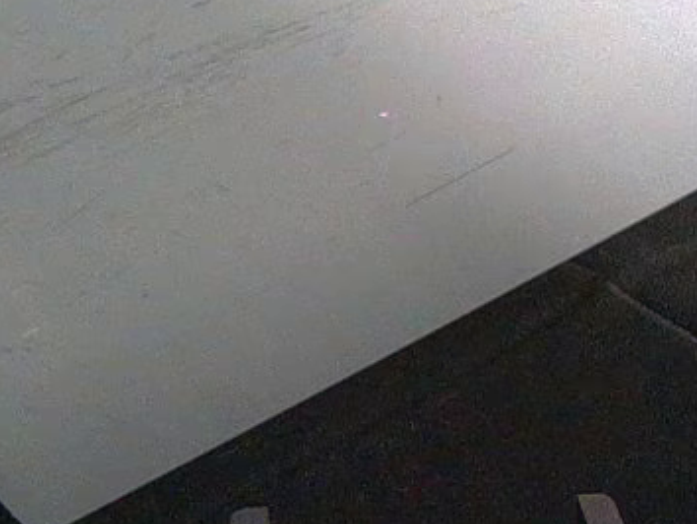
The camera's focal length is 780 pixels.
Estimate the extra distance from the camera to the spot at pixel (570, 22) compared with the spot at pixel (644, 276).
Around 30.7 centimeters
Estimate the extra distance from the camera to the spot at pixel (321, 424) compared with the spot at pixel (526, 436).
Around 6.3 centimeters
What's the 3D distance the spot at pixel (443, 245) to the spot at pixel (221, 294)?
Around 21.6 centimeters
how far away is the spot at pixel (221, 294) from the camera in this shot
Around 70.6 centimeters
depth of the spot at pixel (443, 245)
Around 75.1 centimeters
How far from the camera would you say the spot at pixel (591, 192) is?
Around 77.7 centimeters
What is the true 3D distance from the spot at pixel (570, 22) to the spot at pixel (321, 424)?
Around 48.3 centimeters
